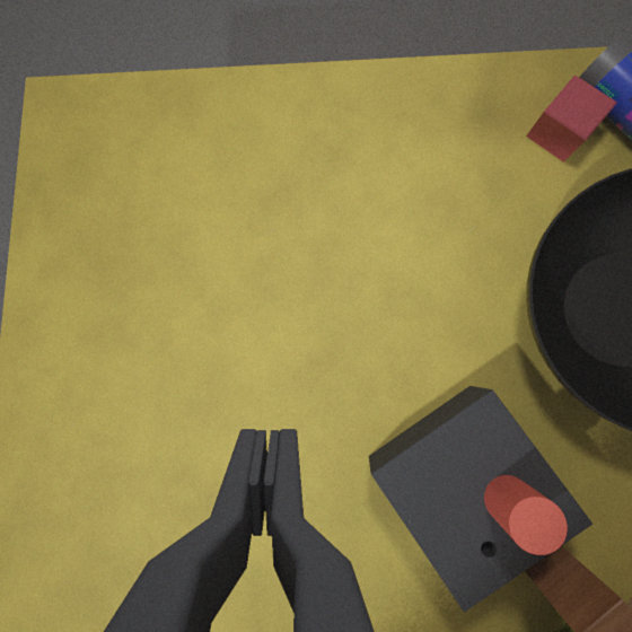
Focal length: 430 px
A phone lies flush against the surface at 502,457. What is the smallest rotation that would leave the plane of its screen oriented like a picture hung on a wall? 90 deg
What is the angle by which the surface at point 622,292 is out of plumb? 90 deg
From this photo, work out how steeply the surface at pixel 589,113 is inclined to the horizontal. 0 deg
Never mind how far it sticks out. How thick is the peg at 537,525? 3.2cm
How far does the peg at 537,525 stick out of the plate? 4.9cm
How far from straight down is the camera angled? 9 deg
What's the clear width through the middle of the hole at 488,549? 1.1cm
